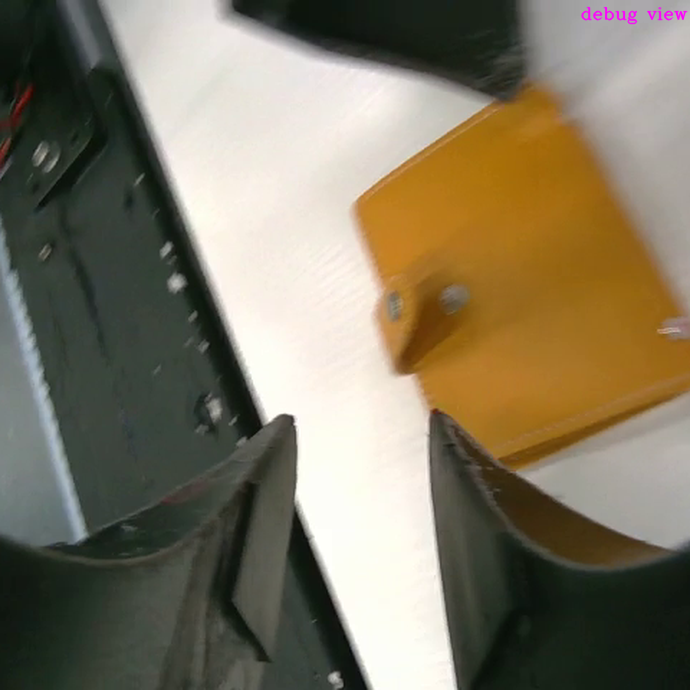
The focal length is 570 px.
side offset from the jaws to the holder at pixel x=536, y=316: 5.1cm to the right
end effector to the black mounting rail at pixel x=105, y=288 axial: 13.1cm
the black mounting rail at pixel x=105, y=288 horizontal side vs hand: left
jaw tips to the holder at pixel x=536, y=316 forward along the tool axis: 3.5cm
